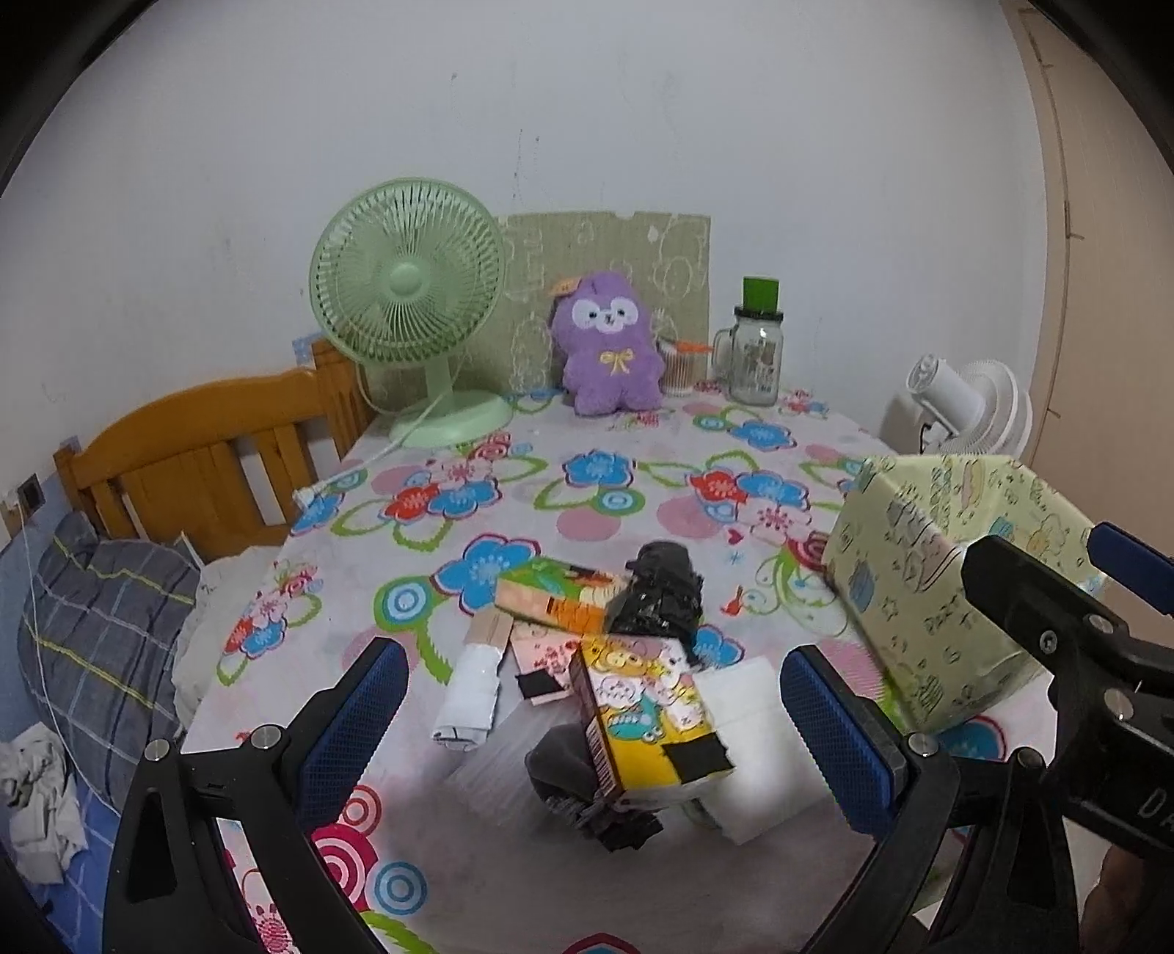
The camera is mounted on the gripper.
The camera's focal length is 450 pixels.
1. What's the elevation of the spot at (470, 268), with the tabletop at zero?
Its height is 210 millimeters.
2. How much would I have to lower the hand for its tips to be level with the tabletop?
The tips are 115 millimeters up.
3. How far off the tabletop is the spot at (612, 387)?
Its height is 38 millimeters.
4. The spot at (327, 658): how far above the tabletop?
It's 0 millimeters up.
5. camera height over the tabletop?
It's 216 millimeters up.
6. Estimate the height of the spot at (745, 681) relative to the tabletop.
Its height is 24 millimeters.
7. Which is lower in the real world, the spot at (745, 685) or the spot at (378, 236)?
The spot at (745, 685) is lower.
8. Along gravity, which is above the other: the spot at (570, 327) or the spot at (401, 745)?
It's the spot at (570, 327).
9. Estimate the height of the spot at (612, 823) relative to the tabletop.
Its height is 28 millimeters.
